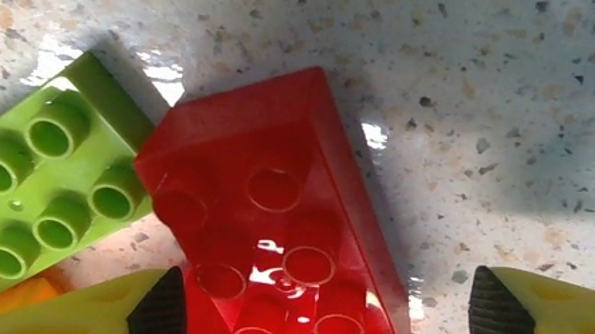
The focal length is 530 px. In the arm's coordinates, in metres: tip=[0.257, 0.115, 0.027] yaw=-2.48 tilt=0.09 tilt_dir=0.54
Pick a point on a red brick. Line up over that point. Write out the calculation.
Red brick: pixel (278, 254)
Where the gripper would land: (327, 292)
Error right in the image ≈ -0.008 m
Error up in the image ≈ 0.008 m
Image right, in the arm's axes = (cos(yaw), sin(yaw)) = (cos(-2.48), sin(-2.48)) = (-0.789, -0.614)
Image up, in the arm's axes = (-sin(yaw), cos(yaw)) = (0.614, -0.789)
Move = error right × image right + error up × image up = -0.008 × (-0.789, -0.614) + 0.008 × (0.614, -0.789) = (0.011, -0.001) m
Target = tip + move = (0.257, 0.115) + (0.011, -0.001) = (0.268, 0.114) m
Distance to move = √(0.011² + (-0.001)²) = 0.011 m
Lined up before the move (within 0.02 m)? 0.011 < 0.02, so yes
